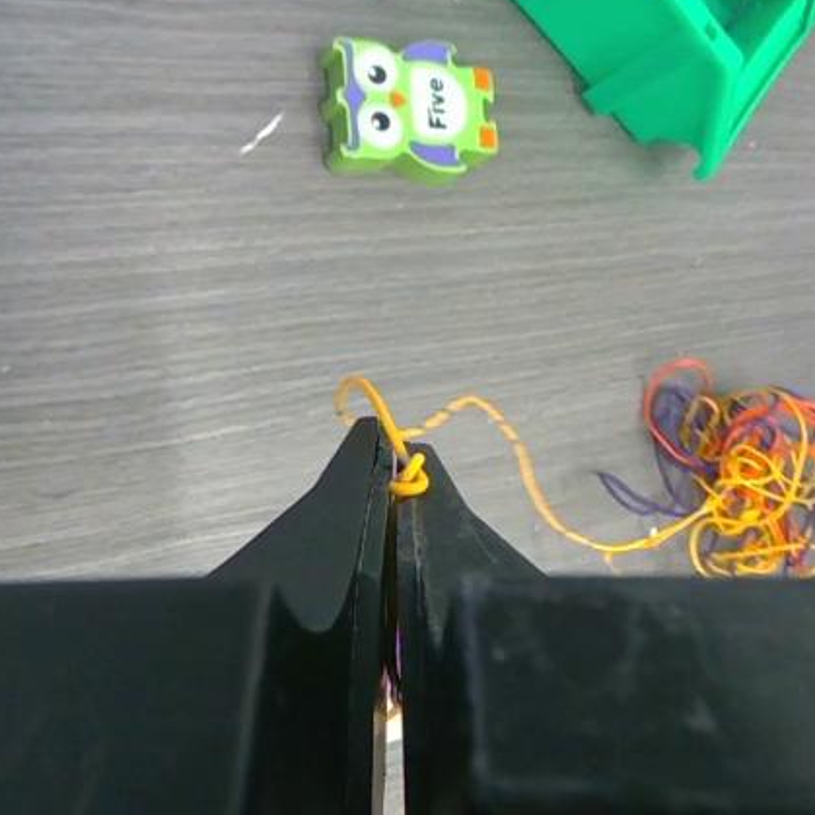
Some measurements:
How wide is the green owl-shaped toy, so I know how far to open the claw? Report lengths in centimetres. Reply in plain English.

Side to side, the width of the green owl-shaped toy is about 6.8 centimeters.

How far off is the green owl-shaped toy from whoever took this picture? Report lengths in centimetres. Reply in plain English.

Looking through the camera, the green owl-shaped toy is about 33.1 centimeters away.

